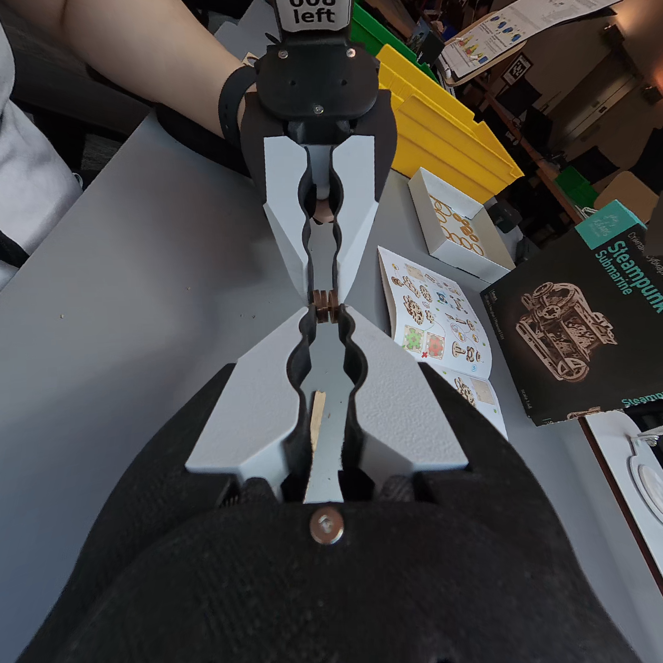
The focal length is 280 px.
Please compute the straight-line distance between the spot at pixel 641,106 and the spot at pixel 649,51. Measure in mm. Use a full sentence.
The 3D distance between the spot at pixel 641,106 and the spot at pixel 649,51 comes to 692 mm.
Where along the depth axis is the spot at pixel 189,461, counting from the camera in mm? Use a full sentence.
From where the picture was taken, the spot at pixel 189,461 is about 65 mm away.
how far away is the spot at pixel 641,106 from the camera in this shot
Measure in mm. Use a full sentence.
Looking through the camera, the spot at pixel 641,106 is about 4410 mm away.
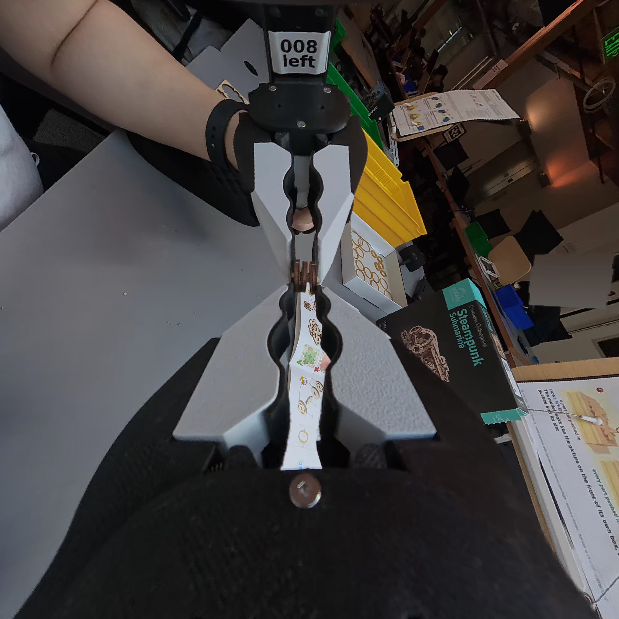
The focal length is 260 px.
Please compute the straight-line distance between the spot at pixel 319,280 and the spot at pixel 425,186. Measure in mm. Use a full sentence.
The 3D distance between the spot at pixel 319,280 and the spot at pixel 425,186 comes to 3503 mm.
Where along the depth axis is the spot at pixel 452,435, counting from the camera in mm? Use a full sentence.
From where the picture was taken, the spot at pixel 452,435 is about 63 mm away.
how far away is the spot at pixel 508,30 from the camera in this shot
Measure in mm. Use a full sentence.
Looking through the camera, the spot at pixel 508,30 is about 4651 mm away.
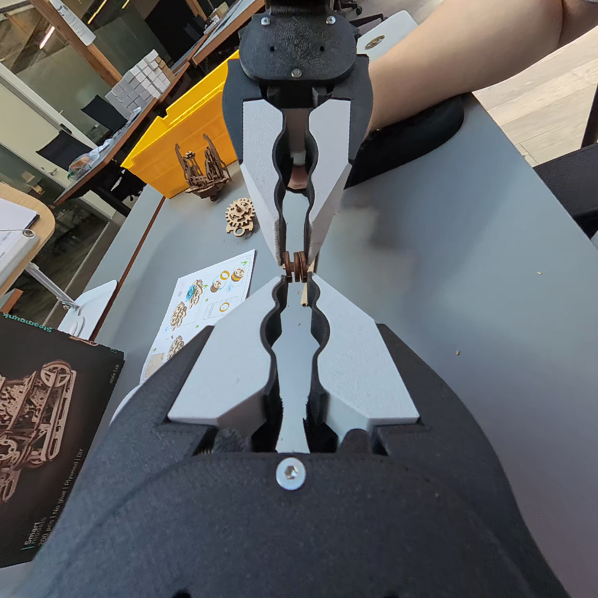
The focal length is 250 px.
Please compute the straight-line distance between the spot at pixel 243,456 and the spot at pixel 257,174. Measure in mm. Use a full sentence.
The 3D distance between the spot at pixel 243,456 and the spot at pixel 257,174 comes to 144 mm.
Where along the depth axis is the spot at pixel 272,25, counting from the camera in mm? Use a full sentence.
From where the picture was taken, the spot at pixel 272,25 is about 157 mm away.
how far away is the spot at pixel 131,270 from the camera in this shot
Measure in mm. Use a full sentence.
Looking through the camera, the spot at pixel 131,270 is about 482 mm away.
